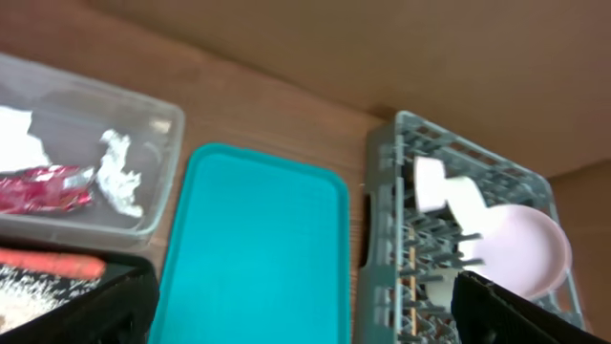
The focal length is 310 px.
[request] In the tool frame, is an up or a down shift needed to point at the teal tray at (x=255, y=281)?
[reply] down
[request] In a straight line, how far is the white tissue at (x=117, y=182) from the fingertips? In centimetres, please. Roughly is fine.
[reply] about 43 cm
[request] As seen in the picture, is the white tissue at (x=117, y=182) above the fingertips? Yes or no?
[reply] yes
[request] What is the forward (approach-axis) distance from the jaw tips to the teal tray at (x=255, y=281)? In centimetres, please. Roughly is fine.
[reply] about 29 cm
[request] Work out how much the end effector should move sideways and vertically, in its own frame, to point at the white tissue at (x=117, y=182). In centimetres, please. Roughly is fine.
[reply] left by 27 cm, down by 13 cm
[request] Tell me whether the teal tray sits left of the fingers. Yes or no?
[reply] yes
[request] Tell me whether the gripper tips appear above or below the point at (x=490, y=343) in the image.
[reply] above
